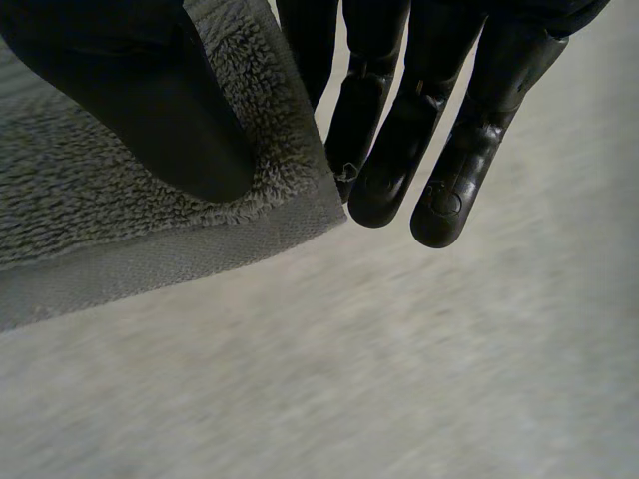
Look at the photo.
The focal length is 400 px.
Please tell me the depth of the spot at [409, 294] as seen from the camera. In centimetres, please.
66.1 cm
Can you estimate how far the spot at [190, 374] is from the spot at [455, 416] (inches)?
19.2 in
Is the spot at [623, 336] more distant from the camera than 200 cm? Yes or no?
no
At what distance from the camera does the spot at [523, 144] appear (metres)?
0.722 m
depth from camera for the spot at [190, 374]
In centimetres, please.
53.1 cm
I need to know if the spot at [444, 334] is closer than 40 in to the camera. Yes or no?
yes
